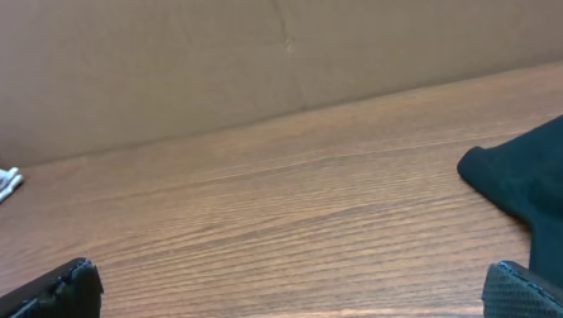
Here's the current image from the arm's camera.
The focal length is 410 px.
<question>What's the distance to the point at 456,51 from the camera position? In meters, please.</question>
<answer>0.558 meters</answer>
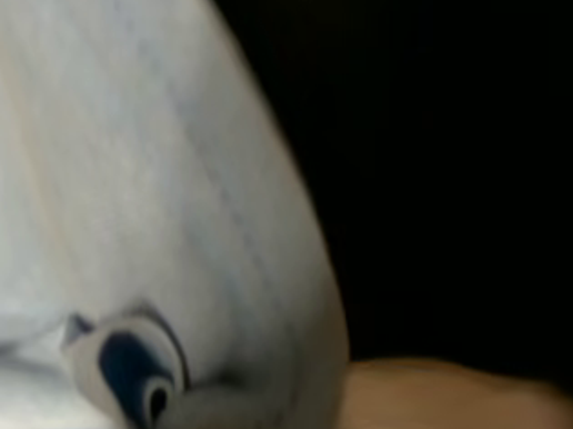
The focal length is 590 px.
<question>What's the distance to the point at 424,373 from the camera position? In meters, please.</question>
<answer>0.111 meters</answer>
